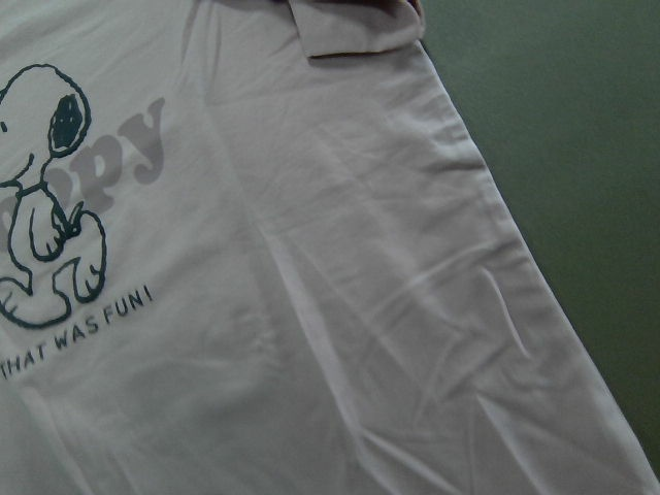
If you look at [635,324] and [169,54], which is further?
[169,54]

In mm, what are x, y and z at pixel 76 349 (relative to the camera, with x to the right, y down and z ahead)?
(-144, 58, 269)

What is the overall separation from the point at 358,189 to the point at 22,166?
0.728 feet

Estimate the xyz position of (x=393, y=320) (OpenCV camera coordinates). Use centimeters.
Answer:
(3.0, 3.5, 22.7)

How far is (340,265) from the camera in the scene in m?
0.24

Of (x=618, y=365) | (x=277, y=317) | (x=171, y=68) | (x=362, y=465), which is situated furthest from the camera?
(x=171, y=68)

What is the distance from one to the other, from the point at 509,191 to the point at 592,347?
7.7 cm

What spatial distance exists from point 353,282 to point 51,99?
23.4 centimetres

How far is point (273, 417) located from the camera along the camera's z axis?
23.4cm

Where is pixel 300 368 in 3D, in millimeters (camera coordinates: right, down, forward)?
(-15, 60, 235)

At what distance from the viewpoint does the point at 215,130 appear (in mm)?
270

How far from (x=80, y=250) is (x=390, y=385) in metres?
0.19

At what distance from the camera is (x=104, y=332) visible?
0.874 ft

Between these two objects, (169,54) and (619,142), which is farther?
(169,54)

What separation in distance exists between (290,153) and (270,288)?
0.07m

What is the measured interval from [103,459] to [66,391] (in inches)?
1.73

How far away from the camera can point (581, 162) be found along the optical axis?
21.6 cm

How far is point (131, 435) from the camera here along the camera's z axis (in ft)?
0.82

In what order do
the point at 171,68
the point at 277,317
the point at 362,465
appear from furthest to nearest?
the point at 171,68 > the point at 277,317 > the point at 362,465

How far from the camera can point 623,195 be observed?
8.25 inches

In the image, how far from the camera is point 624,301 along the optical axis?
0.20m

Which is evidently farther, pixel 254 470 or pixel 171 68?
pixel 171 68

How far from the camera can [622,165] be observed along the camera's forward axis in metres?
0.21
